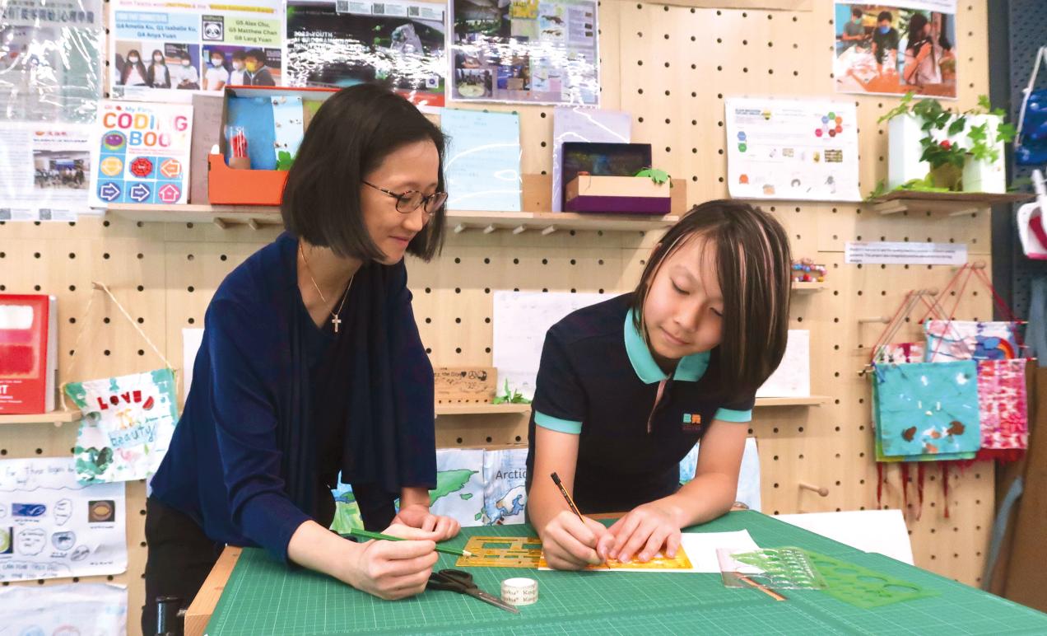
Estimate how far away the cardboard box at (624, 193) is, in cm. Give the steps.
Edge pixels: (564, 193), (671, 197)
Actual size parallel to the image plane ~ 28.3 cm
Size in pixels = sqrt((671 - 564)**2 + (197 - 193)**2) = 107 px
Focal length ~ 700 px
Distance = focal length * actual size / size in pixels = 700 * 28.3 / 107 = 185.1 cm
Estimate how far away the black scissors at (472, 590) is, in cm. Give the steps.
Edge pixels: (427, 584), (517, 609)
Actual size parallel to the image plane ~ 11.2 cm
Size in pixels = sqrt((517 - 427)**2 + (609 - 584)**2) = 93 px
Distance = focal length * actual size / size in pixels = 700 * 11.2 / 93 = 84.3 cm
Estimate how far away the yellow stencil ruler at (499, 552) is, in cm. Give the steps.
Edge pixels: (456, 561), (543, 564)
Actual size parallel to the image plane ~ 12.3 cm
Size in pixels = sqrt((543 - 456)**2 + (564 - 561)**2) = 87 px
Distance = focal length * actual size / size in pixels = 700 * 12.3 / 87 = 99.0 cm
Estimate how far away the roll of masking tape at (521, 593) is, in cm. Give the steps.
Edge pixels: (500, 592), (538, 592)
Actual size parallel to the image plane ~ 4.3 cm
Size in pixels = 538 - 500 = 38 px
Distance = focal length * actual size / size in pixels = 700 * 4.3 / 38 = 79.2 cm
